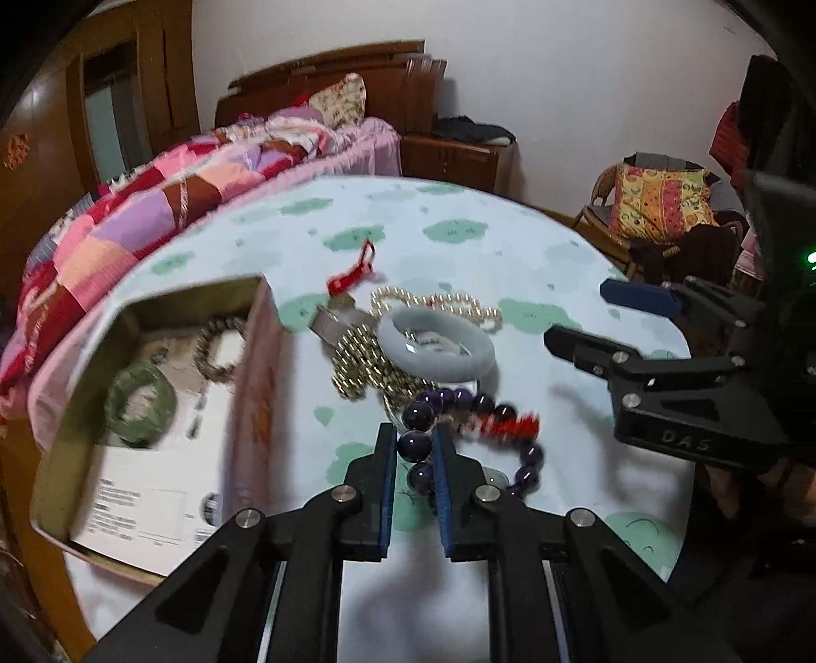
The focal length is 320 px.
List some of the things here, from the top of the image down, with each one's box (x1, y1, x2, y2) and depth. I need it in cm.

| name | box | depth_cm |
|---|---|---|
| yellow patterned cushion | [309, 73, 366, 129] | 128.7 |
| brown wooden nightstand | [401, 134, 516, 197] | 131.2 |
| red tassel | [327, 238, 375, 297] | 25.2 |
| pearl necklace | [371, 286, 502, 331] | 23.3 |
| pale jade bangle | [377, 307, 495, 383] | 16.2 |
| brown bead bracelet | [194, 317, 245, 383] | 18.4 |
| red tassel | [476, 414, 540, 440] | 14.6 |

